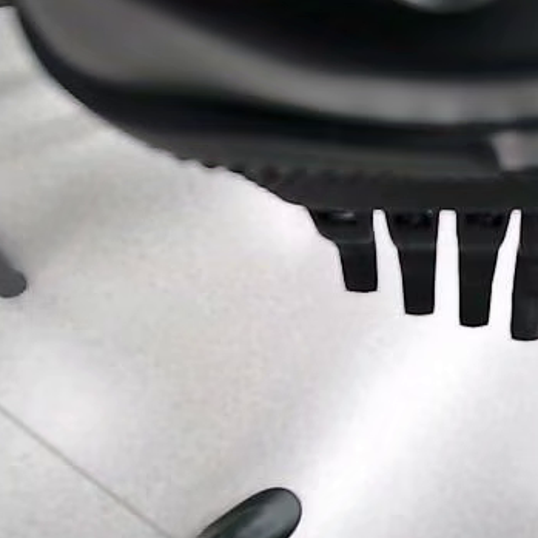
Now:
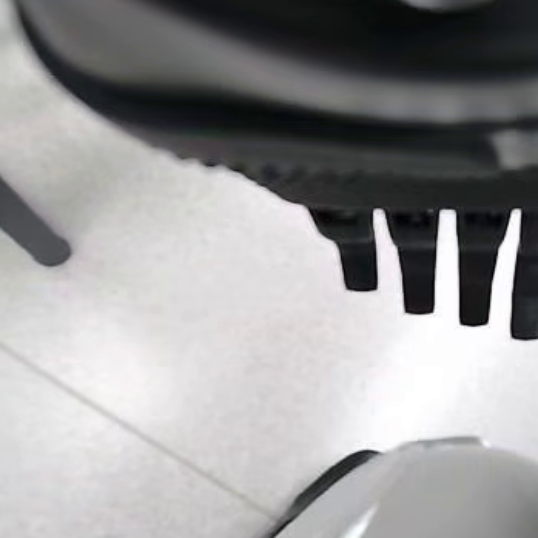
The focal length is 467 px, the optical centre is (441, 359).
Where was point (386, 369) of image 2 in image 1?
[308, 413]
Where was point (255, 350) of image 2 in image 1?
[185, 387]
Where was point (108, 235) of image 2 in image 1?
[63, 273]
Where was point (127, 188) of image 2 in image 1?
[87, 233]
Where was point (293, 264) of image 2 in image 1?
[233, 311]
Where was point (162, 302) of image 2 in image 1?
[104, 338]
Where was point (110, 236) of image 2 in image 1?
[65, 274]
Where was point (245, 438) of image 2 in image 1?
[164, 469]
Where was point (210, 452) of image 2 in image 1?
[128, 479]
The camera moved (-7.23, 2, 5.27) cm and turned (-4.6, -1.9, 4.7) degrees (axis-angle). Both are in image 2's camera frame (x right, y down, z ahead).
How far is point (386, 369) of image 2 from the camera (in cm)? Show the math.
In image 1: (308, 413)
Lens distortion: small
With the camera's turn undone = (308, 413) rotated by (4.6, 1.9, -4.7) degrees = (329, 385)
Shift in x = 329 - 386 = -57 px
Pixels from centre = 329 - 441 = -112 px
Depth = (focal length * move right - pixels from centre * move ahead) / shift = (467 * (-7.23) - (-112) * 5.27) / (-57) = (-3376.41 - (-590.24)) / (-57) = -2786.17 / (-57) = 48.9 cm
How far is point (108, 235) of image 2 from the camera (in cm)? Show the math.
In image 1: (63, 273)
Lens distortion: small
With the camera's turn undone = (63, 273) rotated by (4.6, 1.9, -4.7) degrees = (75, 267)
Shift in x = 75 - 108 = -33 px
Pixels from centre = 75 - 441 = -366 px
Depth = (focal length * move right - pixels from centre * move ahead) / shift = (467 * (-7.23) - (-366) * 5.27) / (-33) = (-3376.41 - (-1928.82)) / (-33) = -1447.59 / (-33) = 43.9 cm
